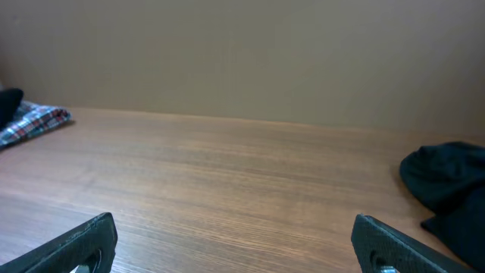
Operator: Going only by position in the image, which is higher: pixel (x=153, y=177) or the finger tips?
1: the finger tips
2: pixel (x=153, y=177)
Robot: 2
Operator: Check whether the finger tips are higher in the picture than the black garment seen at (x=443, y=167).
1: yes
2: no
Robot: 2
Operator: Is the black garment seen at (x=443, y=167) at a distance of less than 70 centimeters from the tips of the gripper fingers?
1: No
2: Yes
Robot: 2
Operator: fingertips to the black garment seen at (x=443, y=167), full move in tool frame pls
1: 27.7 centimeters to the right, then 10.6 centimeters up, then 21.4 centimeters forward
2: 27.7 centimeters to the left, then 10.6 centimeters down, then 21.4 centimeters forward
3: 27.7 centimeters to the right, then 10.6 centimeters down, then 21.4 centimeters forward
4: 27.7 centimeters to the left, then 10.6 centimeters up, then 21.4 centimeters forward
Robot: 3
